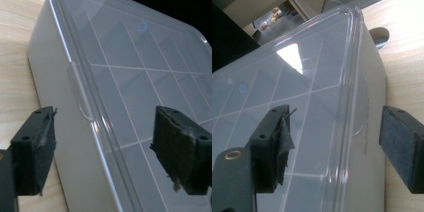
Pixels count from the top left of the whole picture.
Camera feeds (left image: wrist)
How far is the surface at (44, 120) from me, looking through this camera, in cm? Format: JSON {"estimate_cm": 8.3}
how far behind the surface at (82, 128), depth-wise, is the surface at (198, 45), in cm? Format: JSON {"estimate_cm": 20.8}
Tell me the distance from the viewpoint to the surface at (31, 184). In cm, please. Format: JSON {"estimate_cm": 6.9}
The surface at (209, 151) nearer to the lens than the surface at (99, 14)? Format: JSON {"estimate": true}
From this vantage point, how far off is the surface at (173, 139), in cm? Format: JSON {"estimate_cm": 8.4}
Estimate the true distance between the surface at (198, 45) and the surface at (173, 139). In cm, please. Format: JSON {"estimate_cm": 30.5}
